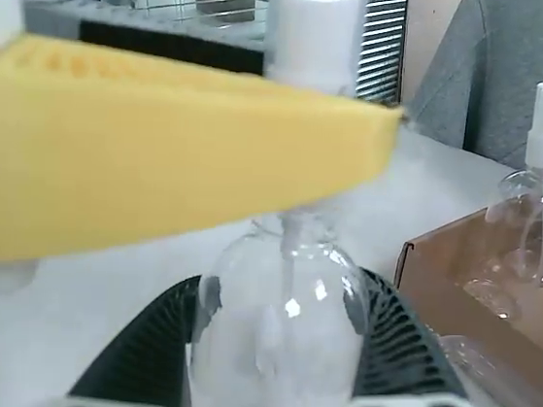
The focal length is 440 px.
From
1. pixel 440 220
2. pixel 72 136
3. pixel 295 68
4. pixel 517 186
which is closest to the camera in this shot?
pixel 72 136

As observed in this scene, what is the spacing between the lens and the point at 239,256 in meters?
0.105

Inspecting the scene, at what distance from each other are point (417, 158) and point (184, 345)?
0.412 m

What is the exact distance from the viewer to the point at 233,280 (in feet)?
0.339

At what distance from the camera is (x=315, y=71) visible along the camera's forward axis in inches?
3.16

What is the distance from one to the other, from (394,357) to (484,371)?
17.4cm

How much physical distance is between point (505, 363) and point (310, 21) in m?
0.212

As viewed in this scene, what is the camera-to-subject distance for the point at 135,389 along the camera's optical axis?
0.083 meters

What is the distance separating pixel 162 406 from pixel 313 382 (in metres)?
0.038

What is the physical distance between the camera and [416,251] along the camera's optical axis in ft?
0.849

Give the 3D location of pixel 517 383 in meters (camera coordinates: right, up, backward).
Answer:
(0.123, -0.090, -0.215)

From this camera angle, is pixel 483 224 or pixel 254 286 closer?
pixel 254 286

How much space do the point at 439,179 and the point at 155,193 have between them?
1.340ft

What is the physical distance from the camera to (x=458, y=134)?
484mm

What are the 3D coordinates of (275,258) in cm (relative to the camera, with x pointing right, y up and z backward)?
(0.1, -1.3, -9.9)

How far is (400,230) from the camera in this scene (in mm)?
355

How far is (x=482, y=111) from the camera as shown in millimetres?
461

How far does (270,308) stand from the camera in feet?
0.325

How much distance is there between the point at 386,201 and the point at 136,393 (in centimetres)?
33.7

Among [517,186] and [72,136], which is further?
[517,186]

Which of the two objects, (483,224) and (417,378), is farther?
(483,224)

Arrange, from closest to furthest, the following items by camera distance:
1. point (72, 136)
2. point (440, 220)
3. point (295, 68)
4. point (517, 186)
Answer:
point (72, 136) < point (295, 68) < point (517, 186) < point (440, 220)

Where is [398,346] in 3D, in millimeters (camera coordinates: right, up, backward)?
(27, -31, -93)
